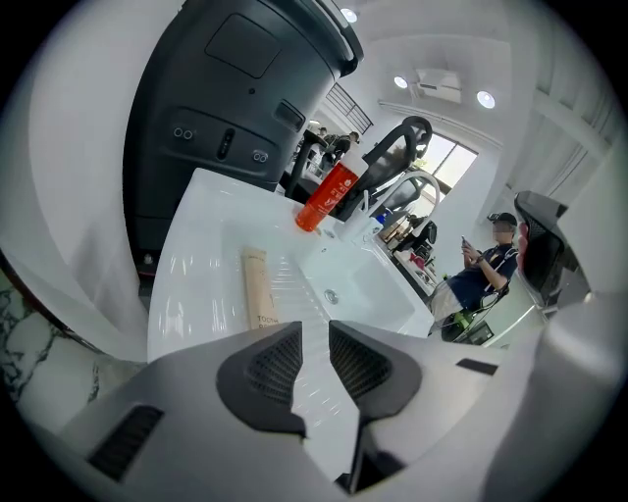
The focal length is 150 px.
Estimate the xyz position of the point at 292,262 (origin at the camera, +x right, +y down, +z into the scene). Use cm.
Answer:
(-4.7, 2.3, 33.0)

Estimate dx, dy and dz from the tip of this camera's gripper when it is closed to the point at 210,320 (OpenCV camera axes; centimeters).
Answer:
(-11.8, 2.0, 2.2)

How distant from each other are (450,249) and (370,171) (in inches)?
156.24

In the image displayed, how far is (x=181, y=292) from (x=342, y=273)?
1.690 ft

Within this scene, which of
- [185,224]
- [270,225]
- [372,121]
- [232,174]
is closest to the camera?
[185,224]

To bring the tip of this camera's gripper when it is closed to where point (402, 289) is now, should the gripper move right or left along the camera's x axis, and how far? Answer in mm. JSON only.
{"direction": "right", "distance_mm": 325}

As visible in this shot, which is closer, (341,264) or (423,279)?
(341,264)

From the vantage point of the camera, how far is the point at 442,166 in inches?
128.23

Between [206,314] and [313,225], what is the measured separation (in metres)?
0.30

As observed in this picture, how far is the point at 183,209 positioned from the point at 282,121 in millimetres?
390

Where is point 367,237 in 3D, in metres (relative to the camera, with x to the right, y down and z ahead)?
(0.192, -0.051, 0.511)

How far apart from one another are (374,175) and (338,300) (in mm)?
639

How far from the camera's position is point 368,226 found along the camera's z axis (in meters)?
0.47

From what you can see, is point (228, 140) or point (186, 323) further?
point (228, 140)

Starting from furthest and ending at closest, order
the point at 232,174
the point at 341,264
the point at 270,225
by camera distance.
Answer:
the point at 341,264 > the point at 232,174 > the point at 270,225

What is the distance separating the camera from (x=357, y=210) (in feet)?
1.48

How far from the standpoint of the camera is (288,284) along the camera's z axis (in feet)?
0.94

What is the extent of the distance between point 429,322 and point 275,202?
61.5 cm

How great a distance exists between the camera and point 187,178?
31.1 cm

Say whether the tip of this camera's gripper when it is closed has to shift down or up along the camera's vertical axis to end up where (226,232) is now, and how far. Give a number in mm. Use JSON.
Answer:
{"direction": "up", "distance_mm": 83}

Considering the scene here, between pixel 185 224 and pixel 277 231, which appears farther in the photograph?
pixel 277 231

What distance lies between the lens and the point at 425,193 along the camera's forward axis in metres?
3.76

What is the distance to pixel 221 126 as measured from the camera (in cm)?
27.0

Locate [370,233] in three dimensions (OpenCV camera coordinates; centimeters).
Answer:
(19.9, -6.4, 50.1)

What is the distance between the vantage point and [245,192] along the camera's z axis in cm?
29.2

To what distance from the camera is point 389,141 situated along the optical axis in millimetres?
506

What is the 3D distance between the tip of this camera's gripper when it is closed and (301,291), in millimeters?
194
